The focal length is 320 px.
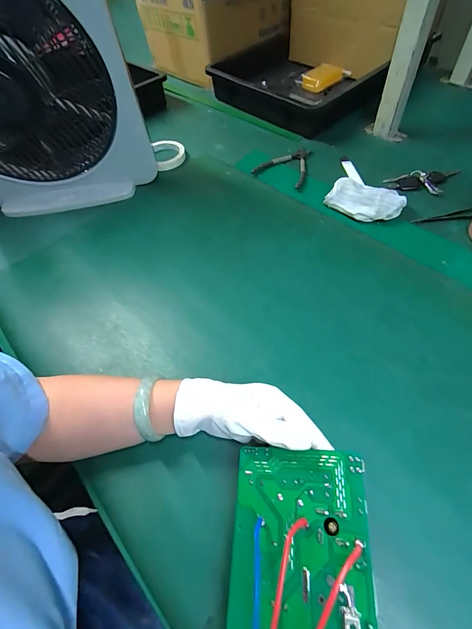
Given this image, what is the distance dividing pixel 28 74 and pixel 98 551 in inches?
24.84

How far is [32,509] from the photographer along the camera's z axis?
286 millimetres

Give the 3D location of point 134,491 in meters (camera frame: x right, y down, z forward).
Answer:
(-0.107, 0.186, 0.355)

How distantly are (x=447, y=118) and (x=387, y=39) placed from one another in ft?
1.21

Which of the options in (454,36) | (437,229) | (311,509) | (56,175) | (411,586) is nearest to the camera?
(311,509)

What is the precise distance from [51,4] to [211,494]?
0.62 meters

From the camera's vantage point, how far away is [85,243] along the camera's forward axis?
57.8 cm

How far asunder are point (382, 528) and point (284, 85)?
1.03 metres

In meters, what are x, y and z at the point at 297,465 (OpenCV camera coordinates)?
(0.055, 0.133, 0.292)

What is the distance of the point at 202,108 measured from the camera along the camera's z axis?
79.9 cm

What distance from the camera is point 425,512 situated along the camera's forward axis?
0.32 meters

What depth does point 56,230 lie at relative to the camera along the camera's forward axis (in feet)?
1.94

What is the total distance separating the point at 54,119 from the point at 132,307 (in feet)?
1.07

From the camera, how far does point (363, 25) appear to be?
0.83 metres

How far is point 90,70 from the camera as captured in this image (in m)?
0.45

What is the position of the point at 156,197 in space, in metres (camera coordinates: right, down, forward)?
(-0.164, -0.244, 0.639)

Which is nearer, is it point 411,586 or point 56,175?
point 411,586

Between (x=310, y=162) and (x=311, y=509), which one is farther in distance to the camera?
(x=310, y=162)

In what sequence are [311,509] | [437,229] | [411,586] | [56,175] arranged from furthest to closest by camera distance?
[56,175]
[437,229]
[411,586]
[311,509]

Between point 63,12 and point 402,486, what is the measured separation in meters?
0.69

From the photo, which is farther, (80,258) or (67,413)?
(80,258)

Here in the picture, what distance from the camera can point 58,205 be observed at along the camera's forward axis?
2.023ft

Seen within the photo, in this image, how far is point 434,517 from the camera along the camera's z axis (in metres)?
0.32
